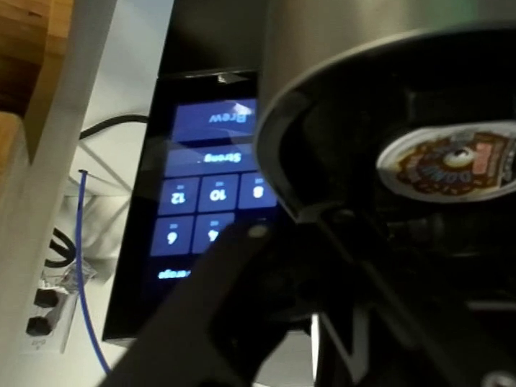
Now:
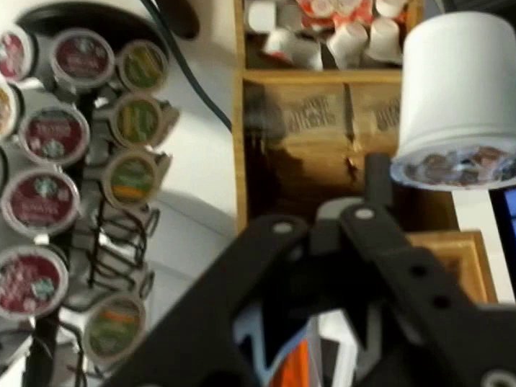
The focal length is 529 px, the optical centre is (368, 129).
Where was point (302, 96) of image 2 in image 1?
out of view
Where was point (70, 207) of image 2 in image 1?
out of view
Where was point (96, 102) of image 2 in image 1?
out of view
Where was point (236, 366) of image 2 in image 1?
on the gripper
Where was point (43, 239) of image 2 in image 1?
out of view
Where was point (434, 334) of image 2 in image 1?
on the gripper
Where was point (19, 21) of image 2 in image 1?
out of view
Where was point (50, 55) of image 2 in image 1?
out of view
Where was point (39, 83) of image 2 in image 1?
out of view
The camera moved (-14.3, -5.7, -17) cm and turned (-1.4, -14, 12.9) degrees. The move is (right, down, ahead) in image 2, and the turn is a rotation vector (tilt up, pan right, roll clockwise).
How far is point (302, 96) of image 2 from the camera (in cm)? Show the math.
In image 1: out of view, so can't triangulate
Estimated depth ≈ 41.1 cm
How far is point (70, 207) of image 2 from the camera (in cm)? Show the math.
In image 1: out of view, so can't triangulate
Estimated depth ≈ 42.1 cm
